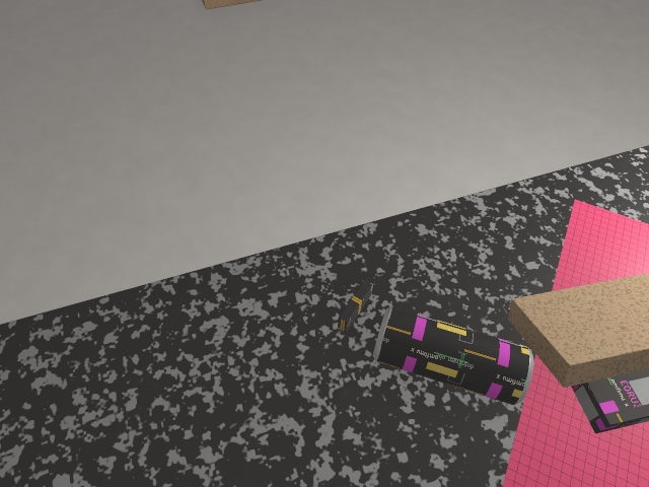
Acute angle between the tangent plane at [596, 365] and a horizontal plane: 67°
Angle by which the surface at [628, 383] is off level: 0°
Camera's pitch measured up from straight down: 36°
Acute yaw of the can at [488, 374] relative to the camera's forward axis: 73°
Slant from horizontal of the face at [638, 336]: 23°
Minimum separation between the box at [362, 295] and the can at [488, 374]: 0.026 meters
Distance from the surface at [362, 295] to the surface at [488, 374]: 0.137 meters
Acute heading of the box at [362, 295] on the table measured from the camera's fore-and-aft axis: 31°
